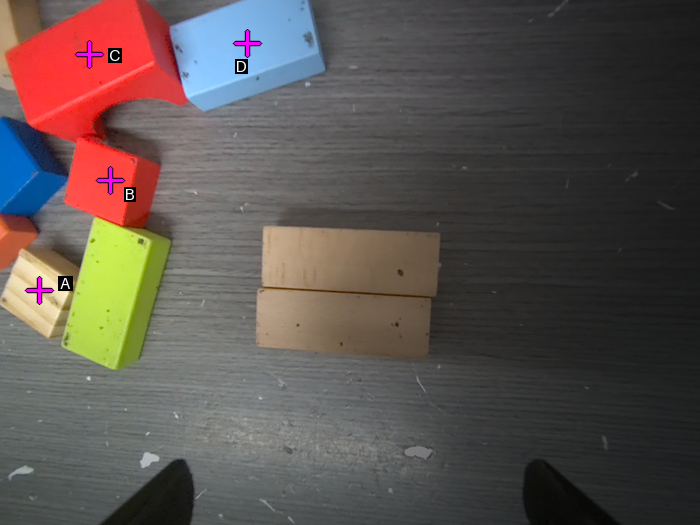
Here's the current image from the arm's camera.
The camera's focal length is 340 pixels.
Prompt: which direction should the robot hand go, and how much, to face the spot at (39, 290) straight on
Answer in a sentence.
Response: Shift it 15.5 cm left and 0.9 cm up.

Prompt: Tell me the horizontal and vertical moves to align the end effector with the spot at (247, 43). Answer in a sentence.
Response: Jog 4.6 cm left and 10.5 cm up.

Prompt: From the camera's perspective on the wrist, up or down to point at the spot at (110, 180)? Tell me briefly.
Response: In the picture, up.

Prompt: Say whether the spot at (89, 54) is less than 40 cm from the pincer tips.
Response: Yep

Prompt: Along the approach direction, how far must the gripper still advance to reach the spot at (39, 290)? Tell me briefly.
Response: 8.4 cm.

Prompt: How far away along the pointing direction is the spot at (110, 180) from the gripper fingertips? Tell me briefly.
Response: Around 9.6 cm to go.

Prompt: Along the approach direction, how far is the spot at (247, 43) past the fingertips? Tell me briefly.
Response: 10.6 cm forward.

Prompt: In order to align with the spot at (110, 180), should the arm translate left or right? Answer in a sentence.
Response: It's left for the spot at (110, 180).

